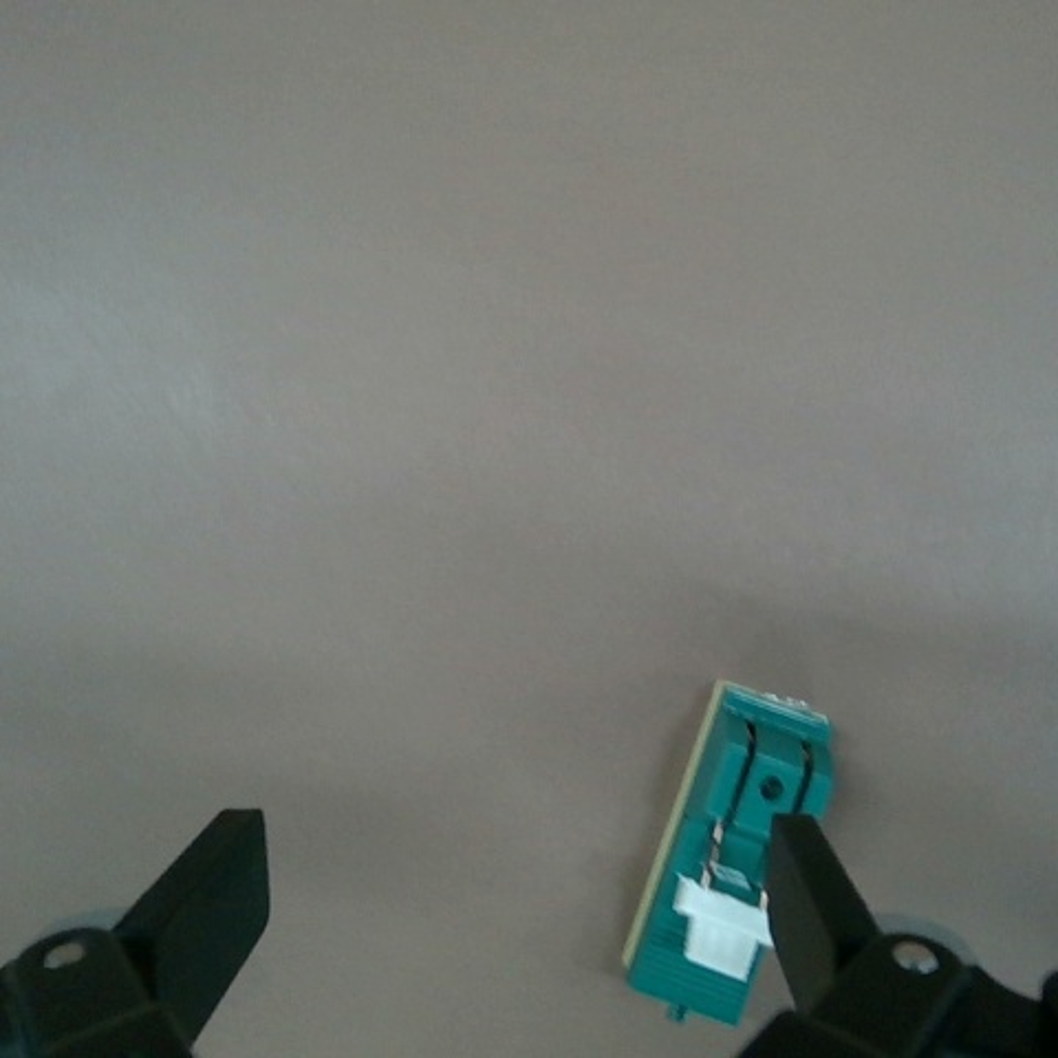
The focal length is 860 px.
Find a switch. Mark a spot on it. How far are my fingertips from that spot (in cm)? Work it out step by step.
Where the fingertips would meet: at (517, 861), depth: about 16.4 cm
Switch: at (730, 860), depth: about 30.4 cm
Ahead = object depth - fingertip depth = 30.4 - 16.4 = 14.0 cm
Right of the fingertips: about 6.7 cm
Down from the fingertips: about 5.3 cm
Straight-line distance = sqrt(ahead^2 + right^2 + down^2) = sqrt(14.0^2 + 6.7^2 + 5.3^2) = 16.4 cm
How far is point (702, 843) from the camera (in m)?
0.308
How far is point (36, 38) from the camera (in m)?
0.375
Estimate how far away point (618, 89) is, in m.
0.375
